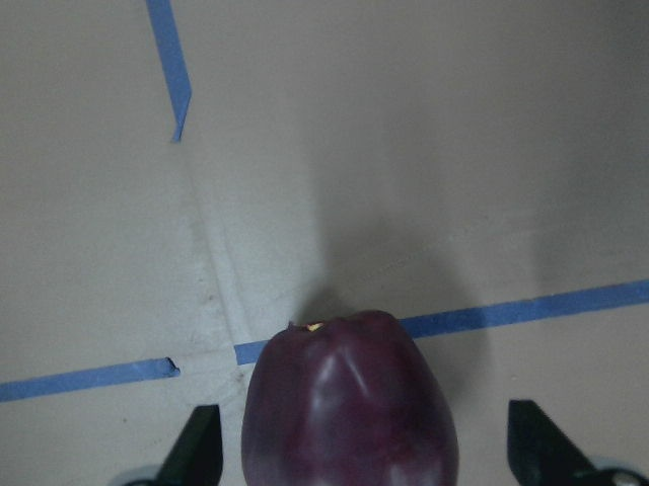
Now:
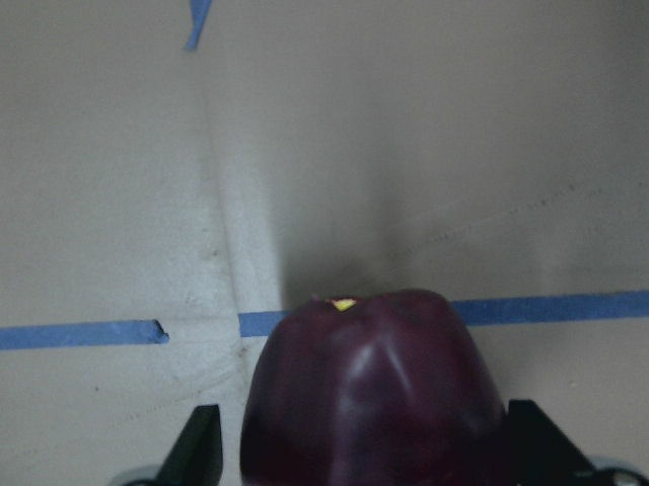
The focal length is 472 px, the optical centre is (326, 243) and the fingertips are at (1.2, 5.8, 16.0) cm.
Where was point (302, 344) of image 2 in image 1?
[282, 361]
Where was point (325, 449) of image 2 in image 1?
[302, 440]
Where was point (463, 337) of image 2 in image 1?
[408, 344]
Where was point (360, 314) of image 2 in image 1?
[325, 333]
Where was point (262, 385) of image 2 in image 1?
[253, 396]
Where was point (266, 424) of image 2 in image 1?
[257, 428]
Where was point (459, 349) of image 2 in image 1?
[404, 353]
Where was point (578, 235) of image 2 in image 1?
[497, 254]
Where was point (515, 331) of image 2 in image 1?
[461, 337]
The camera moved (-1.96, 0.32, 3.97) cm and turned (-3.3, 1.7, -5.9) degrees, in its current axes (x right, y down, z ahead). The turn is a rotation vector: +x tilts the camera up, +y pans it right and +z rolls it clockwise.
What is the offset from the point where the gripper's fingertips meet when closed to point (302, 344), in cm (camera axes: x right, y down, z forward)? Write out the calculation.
Match in image 1: (282, 361)
Lens distortion: small
Corrected for the turn = (282, 361) rotated by (3.3, -1.7, 5.9) degrees = (258, 327)
Disparity in x = 258 - 302 = -44 px
Pixels from centre = 258 - 326 = -68 px
Depth = (focal length · move right - pixels from centre · move ahead) / disparity = (472 · (-1.96) - (-68) · 3.97) / (-44) = (-925.12 - (-269.96)) / (-44) = -655.16 / (-44) = 14.9 cm
Right of the camera = (x - centre x) · depth / focal length = (302 - 326) · 14.9 / 472 = -0.8 cm
Down from the camera = (y - centre y) · depth / focal length = (344 - 243) · 14.9 / 472 = 3.2 cm
From the fingertips = (right, down, depth) - fingertips = (-0.8, 3.2, 14.9) - (1.2, 5.8, 16.0) = (-2.0, -2.6, -1.1) cm
Between the fingers? no
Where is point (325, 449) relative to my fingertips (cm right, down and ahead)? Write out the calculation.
Match in image 1: (302, 440)
Lens distortion: small
Corrected for the turn = (302, 440) rotated by (3.3, -1.7, 5.9) degrees = (270, 405)
Disparity in x = 270 - 325 = -55 px
Pixels from centre = 270 - 326 = -56 px
Depth = (focal length · move right - pixels from centre · move ahead) / disparity = (472 · (-1.96) - (-56) · 3.97) / (-55) = (-925.12 - (-222.32)) / (-55) = -702.8 / (-55) = 12.8 cm
Right of the camera = (x - centre x) · depth / focal length = (325 - 326) · 12.8 / 472 = 0.0 cm
Down from the camera = (y - centre y) · depth / focal length = (449 - 243) · 12.8 / 472 = 5.6 cm
From the fingertips = (right, down, depth) - fingertips = (0.0, 5.6, 12.8) - (1.2, 5.8, 16.0) = (-1.2, -0.2, -3.2) cm
Between the fingers? maybe
